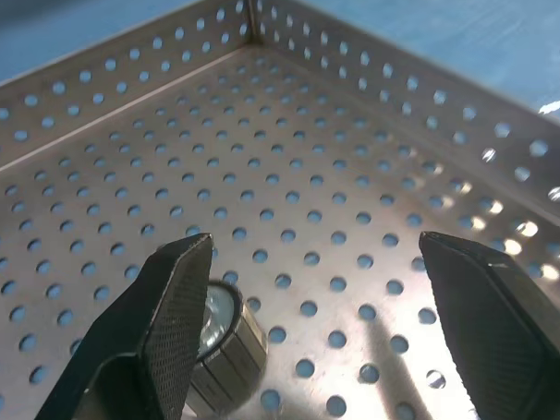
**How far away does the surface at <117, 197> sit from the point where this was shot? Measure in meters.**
0.182 m

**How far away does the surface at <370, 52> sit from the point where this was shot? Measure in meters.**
0.176 m

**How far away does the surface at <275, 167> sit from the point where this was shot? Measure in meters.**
0.186 m

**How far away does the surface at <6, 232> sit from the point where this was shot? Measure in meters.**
0.174 m

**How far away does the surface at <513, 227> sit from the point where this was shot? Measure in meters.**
0.150 m

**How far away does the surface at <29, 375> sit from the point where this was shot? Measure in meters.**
0.131 m

